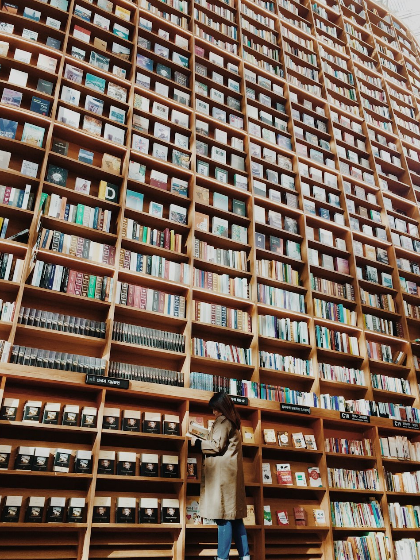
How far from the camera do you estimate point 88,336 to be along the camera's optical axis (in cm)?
370

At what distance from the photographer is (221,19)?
20.9 ft

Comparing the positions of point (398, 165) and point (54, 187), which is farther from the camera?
point (398, 165)

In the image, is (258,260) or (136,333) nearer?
(136,333)

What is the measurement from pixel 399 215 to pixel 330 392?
2.98 m

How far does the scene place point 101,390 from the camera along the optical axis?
3.56 metres

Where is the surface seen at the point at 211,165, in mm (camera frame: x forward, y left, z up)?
(5338, -14, 1273)

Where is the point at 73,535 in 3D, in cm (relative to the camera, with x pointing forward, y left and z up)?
(329, 94, -177)

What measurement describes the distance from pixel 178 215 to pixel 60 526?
2.84m

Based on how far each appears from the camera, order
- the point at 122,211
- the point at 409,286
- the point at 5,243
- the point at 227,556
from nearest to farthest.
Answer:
the point at 227,556 → the point at 5,243 → the point at 122,211 → the point at 409,286

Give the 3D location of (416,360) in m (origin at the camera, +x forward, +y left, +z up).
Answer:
(5.87, -2.53, -0.99)

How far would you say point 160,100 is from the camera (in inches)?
204

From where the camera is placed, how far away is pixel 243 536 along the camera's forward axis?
3064 mm

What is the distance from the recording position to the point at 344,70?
299 inches

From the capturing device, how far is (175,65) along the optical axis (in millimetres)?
5518

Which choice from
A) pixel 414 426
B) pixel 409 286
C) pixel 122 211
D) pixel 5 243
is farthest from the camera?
pixel 409 286

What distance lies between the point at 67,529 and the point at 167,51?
16.2ft

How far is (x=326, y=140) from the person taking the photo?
667cm

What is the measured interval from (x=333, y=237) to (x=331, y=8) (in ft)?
14.7

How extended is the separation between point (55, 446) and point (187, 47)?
4.83m

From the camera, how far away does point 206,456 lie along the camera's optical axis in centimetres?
329

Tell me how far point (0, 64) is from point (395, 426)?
5.18 metres

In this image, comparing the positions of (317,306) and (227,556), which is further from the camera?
(317,306)
